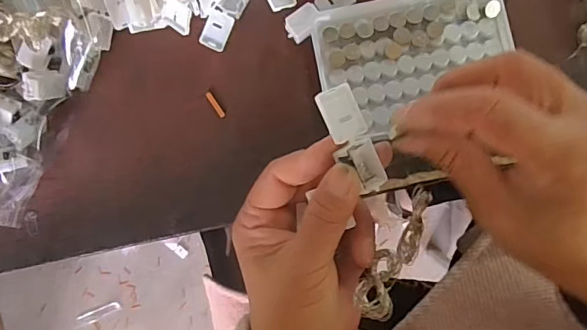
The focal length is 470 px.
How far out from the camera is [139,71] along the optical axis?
35.5cm

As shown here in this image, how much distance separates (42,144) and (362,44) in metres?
0.251

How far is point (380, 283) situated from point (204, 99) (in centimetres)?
18.8

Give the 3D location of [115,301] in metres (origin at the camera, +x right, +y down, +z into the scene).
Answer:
(-0.410, 0.313, 1.066)

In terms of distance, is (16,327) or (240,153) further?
(16,327)

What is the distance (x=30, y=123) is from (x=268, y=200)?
200 mm

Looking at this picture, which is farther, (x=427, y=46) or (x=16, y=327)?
(x=16, y=327)

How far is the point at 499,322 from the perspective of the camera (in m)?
0.380

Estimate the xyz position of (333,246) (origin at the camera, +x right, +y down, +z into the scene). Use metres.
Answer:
(0.020, 0.041, 0.240)

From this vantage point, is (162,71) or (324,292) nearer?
(324,292)

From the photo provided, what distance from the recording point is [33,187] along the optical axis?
346 millimetres

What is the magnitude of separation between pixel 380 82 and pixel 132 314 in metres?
0.939

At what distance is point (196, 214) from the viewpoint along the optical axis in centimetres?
34.2

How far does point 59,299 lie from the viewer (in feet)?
3.543

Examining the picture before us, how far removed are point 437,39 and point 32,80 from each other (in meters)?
0.279

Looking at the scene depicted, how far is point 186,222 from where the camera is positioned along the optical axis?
34.3cm

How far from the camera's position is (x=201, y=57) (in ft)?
1.161

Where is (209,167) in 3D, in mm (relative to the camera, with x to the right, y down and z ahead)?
(-63, 1, 345)

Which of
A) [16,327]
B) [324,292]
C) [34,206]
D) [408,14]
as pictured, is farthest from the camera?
[16,327]

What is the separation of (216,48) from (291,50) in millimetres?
57

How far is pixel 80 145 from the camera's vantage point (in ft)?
1.149

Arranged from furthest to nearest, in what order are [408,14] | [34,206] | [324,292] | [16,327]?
1. [16,327]
2. [34,206]
3. [408,14]
4. [324,292]

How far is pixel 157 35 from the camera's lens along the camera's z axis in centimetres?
35.4
